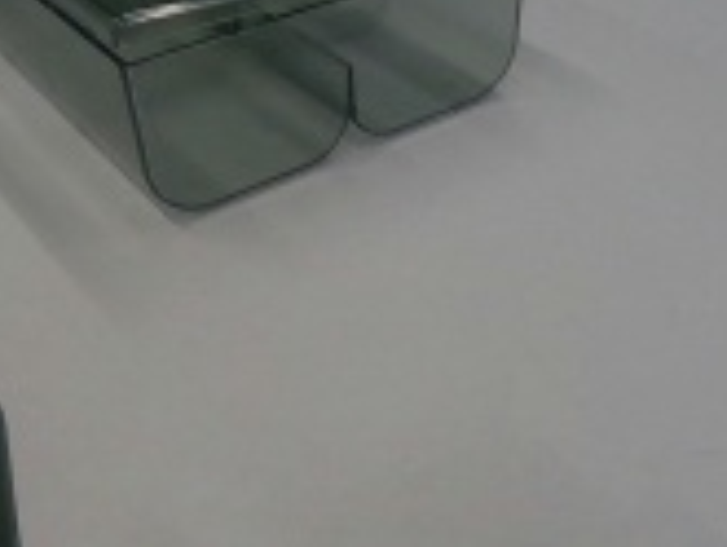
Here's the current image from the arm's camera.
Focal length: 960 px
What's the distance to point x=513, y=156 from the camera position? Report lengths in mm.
The camera is 271 mm from point x=513, y=156.

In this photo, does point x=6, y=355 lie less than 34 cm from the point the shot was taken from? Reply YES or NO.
YES

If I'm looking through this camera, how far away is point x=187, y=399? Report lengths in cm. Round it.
Point x=187, y=399 sits about 20 cm away.

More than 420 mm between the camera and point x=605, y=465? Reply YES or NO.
NO

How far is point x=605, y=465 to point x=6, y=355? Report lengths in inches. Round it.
About 5 in apart.

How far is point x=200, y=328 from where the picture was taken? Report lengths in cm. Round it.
Estimated at 22 cm.

